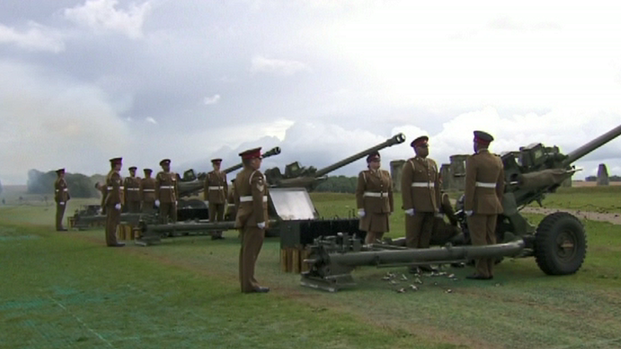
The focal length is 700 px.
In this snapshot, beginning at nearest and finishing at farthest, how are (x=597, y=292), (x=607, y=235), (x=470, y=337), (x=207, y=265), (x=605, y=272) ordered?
1. (x=470, y=337)
2. (x=597, y=292)
3. (x=605, y=272)
4. (x=207, y=265)
5. (x=607, y=235)

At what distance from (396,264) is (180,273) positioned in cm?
359

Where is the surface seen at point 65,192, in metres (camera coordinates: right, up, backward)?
(-7.85, -0.58, -22.47)

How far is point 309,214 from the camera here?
1545cm

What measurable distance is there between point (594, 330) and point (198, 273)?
592 centimetres

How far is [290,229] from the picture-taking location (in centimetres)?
1062

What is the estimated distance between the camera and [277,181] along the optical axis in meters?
17.3

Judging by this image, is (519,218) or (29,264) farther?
(29,264)

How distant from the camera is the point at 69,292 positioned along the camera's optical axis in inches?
345

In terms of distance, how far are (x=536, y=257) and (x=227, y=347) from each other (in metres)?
5.39

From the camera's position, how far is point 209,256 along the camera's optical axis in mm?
12830

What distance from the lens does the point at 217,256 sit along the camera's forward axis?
12.8 m

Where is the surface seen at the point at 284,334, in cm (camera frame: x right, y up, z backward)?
(-22, -137, -600)

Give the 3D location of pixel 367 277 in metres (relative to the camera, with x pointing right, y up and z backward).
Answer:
(0.77, -1.39, -9.46)

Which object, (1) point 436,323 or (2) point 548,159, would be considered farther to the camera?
(2) point 548,159

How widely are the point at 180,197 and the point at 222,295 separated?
47.3 ft

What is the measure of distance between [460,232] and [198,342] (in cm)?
560

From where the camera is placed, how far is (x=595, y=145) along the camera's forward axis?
1026cm

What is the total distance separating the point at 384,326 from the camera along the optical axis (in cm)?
619

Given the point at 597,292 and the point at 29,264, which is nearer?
the point at 597,292

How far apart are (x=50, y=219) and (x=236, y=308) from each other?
24243 mm

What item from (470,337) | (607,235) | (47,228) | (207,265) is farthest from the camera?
(47,228)

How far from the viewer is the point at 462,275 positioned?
31.5 feet
